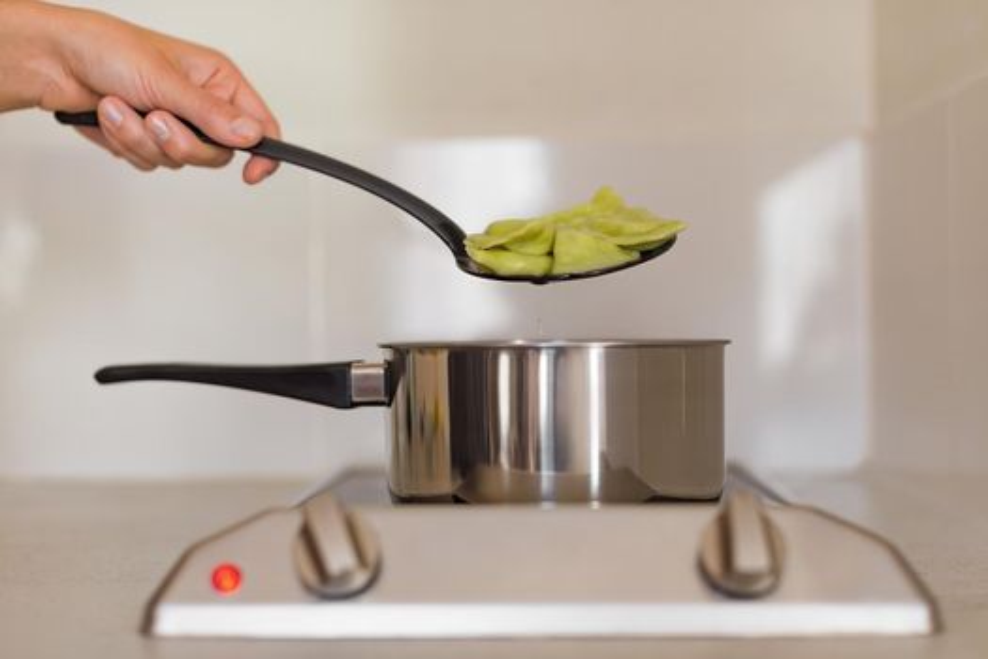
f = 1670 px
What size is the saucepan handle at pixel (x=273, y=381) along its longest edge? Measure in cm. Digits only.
14.2
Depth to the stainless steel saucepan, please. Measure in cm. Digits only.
75.9
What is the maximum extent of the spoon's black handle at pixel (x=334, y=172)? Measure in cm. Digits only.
22.8
